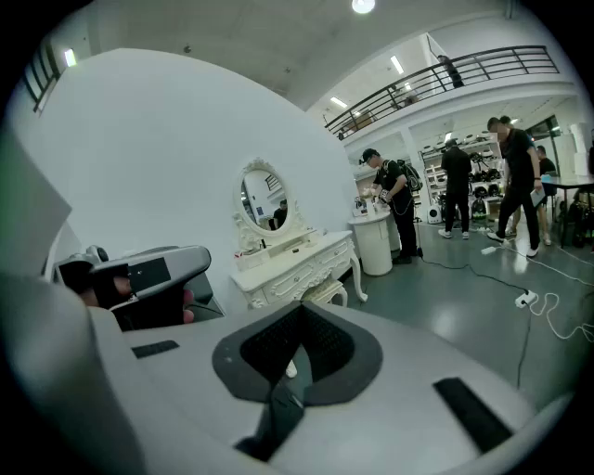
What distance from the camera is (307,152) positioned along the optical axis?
4.905 feet

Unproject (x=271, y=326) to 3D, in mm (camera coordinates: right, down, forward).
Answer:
(-17, 55, 74)

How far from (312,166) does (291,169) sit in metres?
0.32

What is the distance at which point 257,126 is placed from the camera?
44.20 inches

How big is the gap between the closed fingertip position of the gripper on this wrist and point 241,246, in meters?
1.00

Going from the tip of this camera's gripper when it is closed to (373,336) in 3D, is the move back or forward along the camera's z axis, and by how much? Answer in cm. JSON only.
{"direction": "back", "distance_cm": 5.0}

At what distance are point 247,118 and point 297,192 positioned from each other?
0.89 meters

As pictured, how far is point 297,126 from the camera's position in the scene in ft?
4.71

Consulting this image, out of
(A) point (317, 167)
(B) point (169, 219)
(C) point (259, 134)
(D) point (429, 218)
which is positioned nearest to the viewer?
(B) point (169, 219)

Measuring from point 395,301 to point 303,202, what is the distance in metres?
1.32

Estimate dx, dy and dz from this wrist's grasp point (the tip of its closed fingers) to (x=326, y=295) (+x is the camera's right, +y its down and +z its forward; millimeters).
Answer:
(209, 413, 898)

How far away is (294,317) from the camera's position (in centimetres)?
9.4

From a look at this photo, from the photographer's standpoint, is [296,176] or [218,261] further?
[296,176]

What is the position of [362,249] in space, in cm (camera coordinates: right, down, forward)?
(79.3, 18.9, 167.8)

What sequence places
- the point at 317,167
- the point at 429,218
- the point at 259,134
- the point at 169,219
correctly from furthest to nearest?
the point at 429,218
the point at 317,167
the point at 259,134
the point at 169,219

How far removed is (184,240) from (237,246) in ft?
1.23

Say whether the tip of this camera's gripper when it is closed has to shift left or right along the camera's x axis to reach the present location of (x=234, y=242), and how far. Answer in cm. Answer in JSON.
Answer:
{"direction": "left", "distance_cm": 47.9}

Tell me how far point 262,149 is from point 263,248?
0.89 metres

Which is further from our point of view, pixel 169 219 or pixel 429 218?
pixel 429 218

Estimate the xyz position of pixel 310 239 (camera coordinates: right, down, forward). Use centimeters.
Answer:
(9.5, 5.0, 121.5)

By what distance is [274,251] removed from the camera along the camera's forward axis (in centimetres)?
110.5

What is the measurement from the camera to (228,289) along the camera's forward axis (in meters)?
0.92

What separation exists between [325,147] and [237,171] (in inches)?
50.53

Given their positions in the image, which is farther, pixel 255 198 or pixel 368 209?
pixel 368 209

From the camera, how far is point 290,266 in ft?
2.56

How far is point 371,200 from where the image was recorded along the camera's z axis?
1.56 metres

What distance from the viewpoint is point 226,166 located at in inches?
38.37
